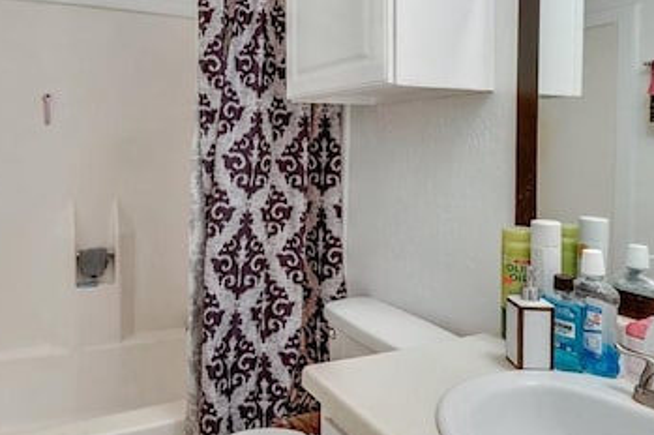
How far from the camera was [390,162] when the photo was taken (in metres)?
1.56

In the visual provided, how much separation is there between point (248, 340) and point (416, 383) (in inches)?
33.1

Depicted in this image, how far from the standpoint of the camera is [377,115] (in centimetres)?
161

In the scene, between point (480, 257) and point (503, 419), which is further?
point (480, 257)

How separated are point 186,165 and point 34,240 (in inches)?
30.3

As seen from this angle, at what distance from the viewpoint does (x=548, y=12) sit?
1.11 m

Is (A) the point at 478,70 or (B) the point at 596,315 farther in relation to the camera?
(A) the point at 478,70

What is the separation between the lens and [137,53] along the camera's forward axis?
2.14 metres

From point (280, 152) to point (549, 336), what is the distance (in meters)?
0.95

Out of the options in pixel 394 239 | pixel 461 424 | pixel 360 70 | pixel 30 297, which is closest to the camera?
pixel 461 424

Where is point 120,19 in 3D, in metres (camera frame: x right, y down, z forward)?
(-0.94, -0.91, 2.07)

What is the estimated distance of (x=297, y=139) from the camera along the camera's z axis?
5.43ft

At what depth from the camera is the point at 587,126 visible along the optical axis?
3.54 ft

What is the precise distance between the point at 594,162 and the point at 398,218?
1.89 feet

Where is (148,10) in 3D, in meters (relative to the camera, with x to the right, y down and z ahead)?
(-0.83, -0.96, 2.12)

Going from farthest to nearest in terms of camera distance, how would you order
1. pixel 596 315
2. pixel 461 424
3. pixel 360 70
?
pixel 360 70
pixel 596 315
pixel 461 424

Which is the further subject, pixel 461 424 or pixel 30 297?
pixel 30 297

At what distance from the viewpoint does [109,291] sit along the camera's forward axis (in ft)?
6.94

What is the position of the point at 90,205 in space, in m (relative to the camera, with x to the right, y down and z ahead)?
(-1.08, -0.06, 2.09)

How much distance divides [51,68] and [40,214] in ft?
2.11

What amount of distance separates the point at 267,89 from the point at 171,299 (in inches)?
49.7

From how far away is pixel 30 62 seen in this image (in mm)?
1892

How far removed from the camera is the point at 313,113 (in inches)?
66.1
